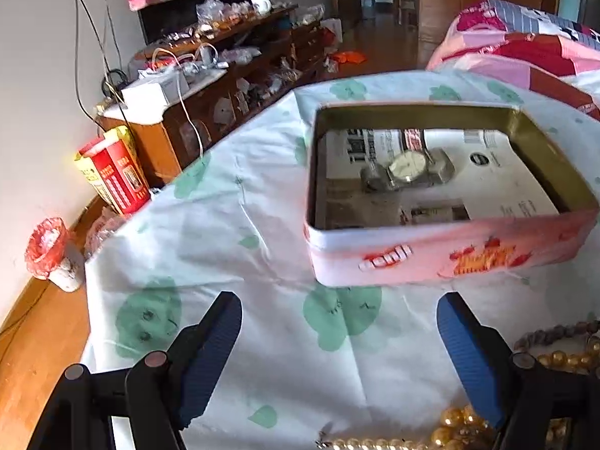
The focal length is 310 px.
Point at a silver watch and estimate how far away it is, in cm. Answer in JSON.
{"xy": [414, 167], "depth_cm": 23.1}
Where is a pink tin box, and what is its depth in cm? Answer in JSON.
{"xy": [395, 253], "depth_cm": 16.6}
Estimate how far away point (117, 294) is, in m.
0.161
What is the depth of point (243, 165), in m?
0.265
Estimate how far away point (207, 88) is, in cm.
105.4
